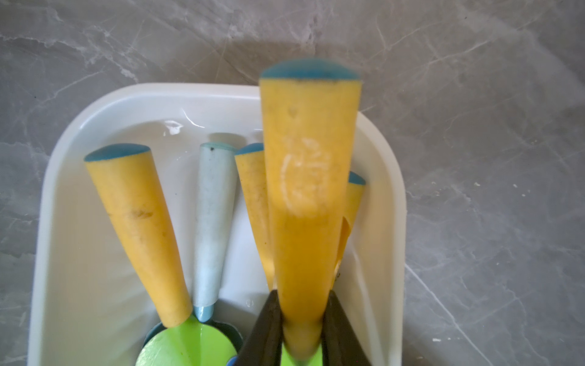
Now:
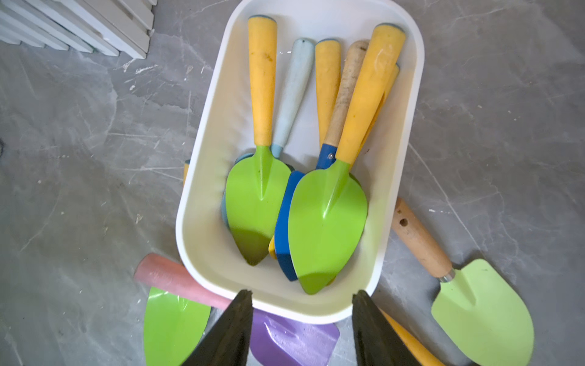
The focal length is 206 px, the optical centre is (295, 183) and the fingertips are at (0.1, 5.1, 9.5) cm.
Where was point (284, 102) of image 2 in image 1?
[201, 245]
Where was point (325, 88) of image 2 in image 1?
[258, 219]
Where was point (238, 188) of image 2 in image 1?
out of view
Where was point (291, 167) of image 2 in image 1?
[232, 331]
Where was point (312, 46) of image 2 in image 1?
[229, 152]
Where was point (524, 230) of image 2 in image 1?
[554, 342]
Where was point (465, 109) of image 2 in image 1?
[459, 191]
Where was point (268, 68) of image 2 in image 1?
[148, 228]
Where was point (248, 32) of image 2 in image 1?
[92, 182]
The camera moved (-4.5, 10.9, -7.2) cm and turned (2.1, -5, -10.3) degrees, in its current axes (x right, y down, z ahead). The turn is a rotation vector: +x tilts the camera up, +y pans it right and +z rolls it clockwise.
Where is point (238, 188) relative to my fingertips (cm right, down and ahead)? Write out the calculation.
In image 1: out of view, so can't triangulate
Depth by eye ≈ 21.2 cm
Right of the camera = (x - centre x) × depth / focal length = (238 - 295) × 21.2 / 206 = -5.9 cm
Down from the camera = (y - centre y) × depth / focal length = (188 - 183) × 21.2 / 206 = 0.5 cm
Offset = (right, down, depth) - fingertips = (-5.9, 0.5, 21.2) - (0.1, 5.1, 9.5) = (-6.0, -4.6, 11.7) cm
Would closing now pinch that exact spot? no
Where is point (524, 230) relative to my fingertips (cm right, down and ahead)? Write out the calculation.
In image 1: (554, 342)
Lens distortion: small
Corrected for the turn = (554, 342) rotated by (-2.1, 5, 10.3) degrees = (577, 429)
Disparity in y = 429 - 230 = 199 px
Pixels from centre = 429 - 183 = 246 px
Depth = (focal length × move down - pixels from centre × move ahead) / disparity = (206 × 10.9 - 246 × (-7.2)) / 199 = (2245.4 - (-1771.2)) / 199 = 4016.6 / 199 = 20.2 cm
Right of the camera ≈ 22.5 cm
Down from the camera ≈ 4.3 cm
Offset = (right, down, depth) - fingertips = (22.5, 4.3, 20.2) - (0.1, 5.1, 9.5) = (22.4, -0.8, 10.7) cm
Would closing now pinch that exact spot? no
